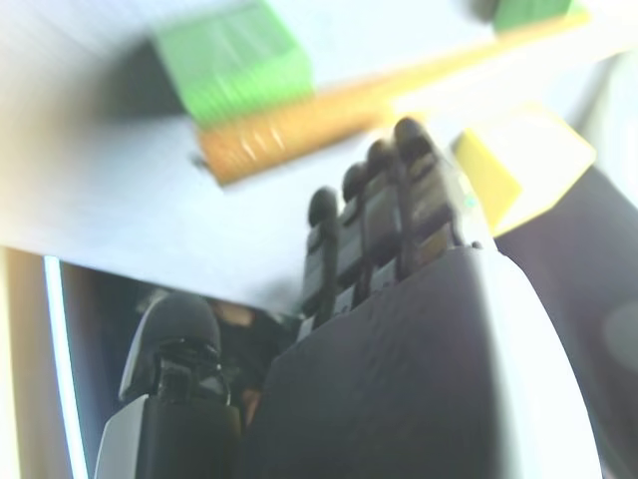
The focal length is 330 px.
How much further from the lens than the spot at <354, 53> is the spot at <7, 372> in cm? 16.1cm
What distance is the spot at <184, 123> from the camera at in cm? 21.3cm
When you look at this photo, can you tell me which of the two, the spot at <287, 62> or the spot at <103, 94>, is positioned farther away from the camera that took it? the spot at <103, 94>
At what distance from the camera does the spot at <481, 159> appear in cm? 36.5cm
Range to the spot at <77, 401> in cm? 43.7cm
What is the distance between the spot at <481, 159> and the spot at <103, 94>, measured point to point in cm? 34.3cm
